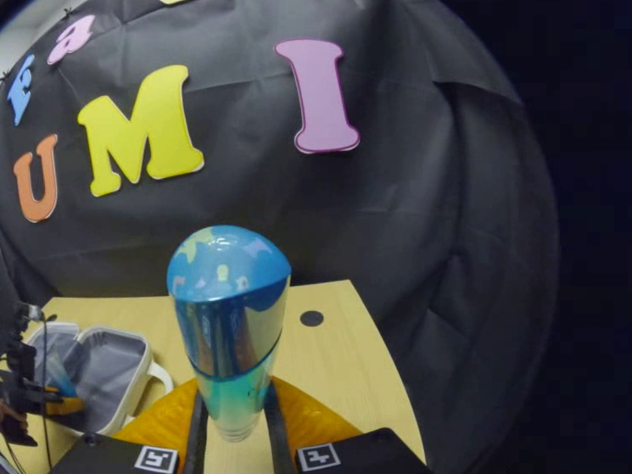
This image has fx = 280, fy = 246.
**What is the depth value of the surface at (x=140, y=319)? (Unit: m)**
Around 0.554 m.

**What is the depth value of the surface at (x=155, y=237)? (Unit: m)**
Around 0.598 m.

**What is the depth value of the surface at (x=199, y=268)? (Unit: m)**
Around 0.063 m.

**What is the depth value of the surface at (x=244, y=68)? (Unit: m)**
Around 0.473 m.

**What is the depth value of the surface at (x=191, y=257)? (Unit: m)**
Around 0.066 m.

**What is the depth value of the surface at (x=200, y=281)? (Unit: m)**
Around 0.060 m.

